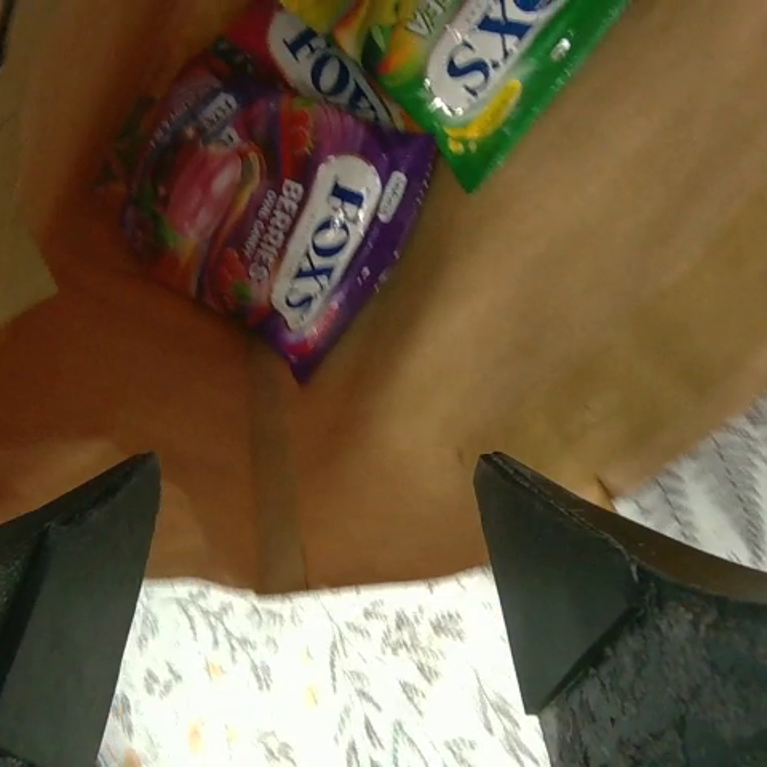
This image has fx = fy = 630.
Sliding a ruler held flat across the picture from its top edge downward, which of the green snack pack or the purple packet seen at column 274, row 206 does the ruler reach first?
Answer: The green snack pack.
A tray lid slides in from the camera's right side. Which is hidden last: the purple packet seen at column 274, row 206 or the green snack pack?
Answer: The purple packet.
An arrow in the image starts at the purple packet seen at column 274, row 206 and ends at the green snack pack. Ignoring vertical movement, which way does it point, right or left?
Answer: Right.
